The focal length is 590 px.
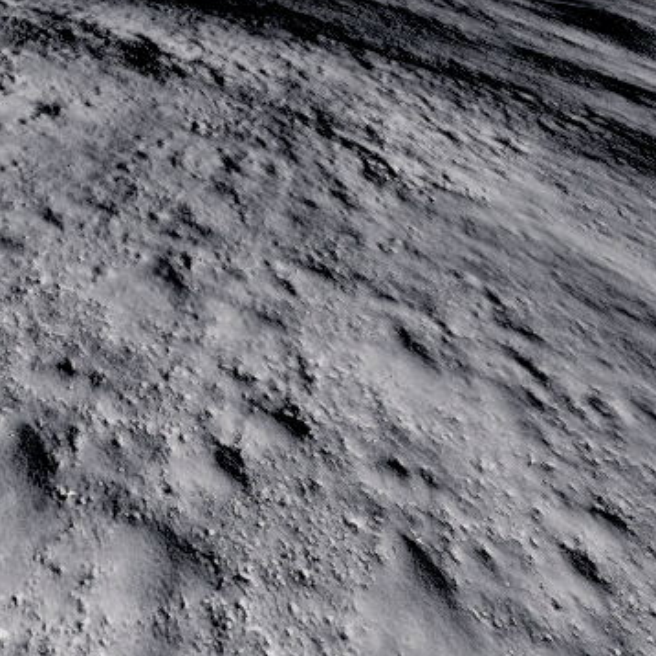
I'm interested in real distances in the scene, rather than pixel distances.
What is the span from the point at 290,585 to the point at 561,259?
12.0 meters

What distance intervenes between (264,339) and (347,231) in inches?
193

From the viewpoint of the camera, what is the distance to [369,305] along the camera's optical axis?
10.4 meters

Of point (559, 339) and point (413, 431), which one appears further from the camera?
point (559, 339)

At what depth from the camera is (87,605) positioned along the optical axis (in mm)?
5063

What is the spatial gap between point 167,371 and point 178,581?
2785mm

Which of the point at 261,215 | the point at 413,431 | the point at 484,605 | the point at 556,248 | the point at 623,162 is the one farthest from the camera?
the point at 623,162

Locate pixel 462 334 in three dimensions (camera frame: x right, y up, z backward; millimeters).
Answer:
(2385, -42, -10537)

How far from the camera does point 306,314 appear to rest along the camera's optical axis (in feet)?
31.5

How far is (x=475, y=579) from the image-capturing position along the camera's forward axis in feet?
21.1

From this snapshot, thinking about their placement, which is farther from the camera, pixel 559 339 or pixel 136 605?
pixel 559 339

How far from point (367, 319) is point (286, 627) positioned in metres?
5.42

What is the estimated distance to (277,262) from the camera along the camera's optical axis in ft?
35.3

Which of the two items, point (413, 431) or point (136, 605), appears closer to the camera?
point (136, 605)

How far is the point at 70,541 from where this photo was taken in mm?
5438

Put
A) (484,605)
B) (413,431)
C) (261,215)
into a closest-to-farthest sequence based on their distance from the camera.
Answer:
(484,605) < (413,431) < (261,215)

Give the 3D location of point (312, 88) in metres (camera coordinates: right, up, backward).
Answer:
(-0.67, 10.37, -24.07)

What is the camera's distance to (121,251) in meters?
9.56

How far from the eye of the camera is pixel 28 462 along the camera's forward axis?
19.4ft

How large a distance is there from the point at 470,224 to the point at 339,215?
3960 millimetres

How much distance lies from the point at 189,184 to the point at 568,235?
10921 mm

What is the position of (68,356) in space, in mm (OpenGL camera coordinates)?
(-3180, -301, -7243)

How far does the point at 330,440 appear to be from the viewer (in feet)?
24.3
